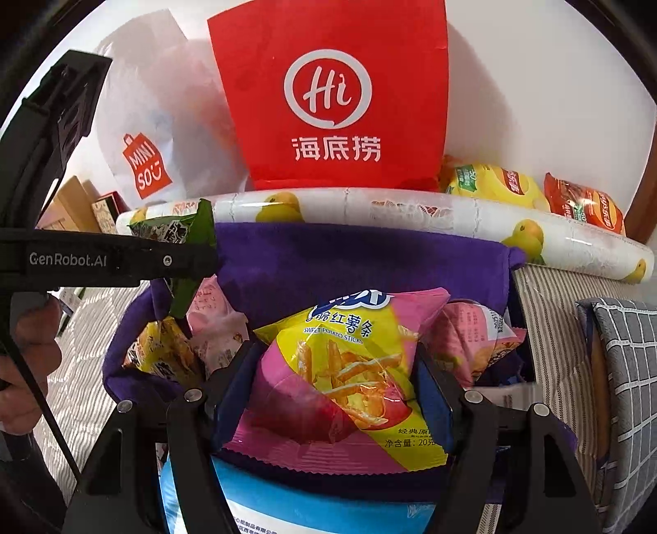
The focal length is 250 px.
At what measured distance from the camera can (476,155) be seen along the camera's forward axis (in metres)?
0.293

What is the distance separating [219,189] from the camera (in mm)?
300

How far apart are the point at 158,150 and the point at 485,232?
1.260 ft

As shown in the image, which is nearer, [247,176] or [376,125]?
[376,125]

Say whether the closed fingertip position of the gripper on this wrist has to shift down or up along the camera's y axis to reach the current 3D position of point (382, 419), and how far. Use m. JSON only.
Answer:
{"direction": "down", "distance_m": 0.018}

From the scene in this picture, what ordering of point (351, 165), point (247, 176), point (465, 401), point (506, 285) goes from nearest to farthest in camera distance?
1. point (465, 401)
2. point (506, 285)
3. point (351, 165)
4. point (247, 176)

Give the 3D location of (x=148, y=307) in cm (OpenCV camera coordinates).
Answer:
(-17.9, 2.7, 19.5)

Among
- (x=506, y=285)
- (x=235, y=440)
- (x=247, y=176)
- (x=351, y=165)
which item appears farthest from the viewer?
(x=247, y=176)

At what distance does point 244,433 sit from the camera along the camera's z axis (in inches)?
3.58

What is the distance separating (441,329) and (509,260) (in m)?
0.112

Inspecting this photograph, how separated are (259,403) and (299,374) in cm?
2.3

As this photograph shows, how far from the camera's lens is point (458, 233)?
0.210 metres

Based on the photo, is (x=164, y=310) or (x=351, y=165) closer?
(x=164, y=310)

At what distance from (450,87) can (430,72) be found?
0.124 meters

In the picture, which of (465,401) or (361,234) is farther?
(361,234)

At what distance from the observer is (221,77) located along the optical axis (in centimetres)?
18.3

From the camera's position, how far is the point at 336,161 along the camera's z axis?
0.815 feet

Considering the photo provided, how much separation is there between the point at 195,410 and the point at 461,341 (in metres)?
0.134

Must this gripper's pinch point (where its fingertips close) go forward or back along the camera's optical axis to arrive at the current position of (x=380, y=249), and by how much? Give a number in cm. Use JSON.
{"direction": "forward", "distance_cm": 10.1}

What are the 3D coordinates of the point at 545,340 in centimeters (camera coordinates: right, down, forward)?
(16.2, 4.6, 13.9)

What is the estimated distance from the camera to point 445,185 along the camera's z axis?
26.0 centimetres

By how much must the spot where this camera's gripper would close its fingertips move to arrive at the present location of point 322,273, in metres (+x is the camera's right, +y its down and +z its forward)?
(-0.012, -0.043, 0.111)

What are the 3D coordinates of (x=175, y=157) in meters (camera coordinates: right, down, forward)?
(-0.196, -0.150, 0.241)

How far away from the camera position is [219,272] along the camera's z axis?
259mm

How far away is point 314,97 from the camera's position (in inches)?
7.67

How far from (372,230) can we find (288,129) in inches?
5.50

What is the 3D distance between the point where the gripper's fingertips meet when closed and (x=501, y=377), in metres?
0.113
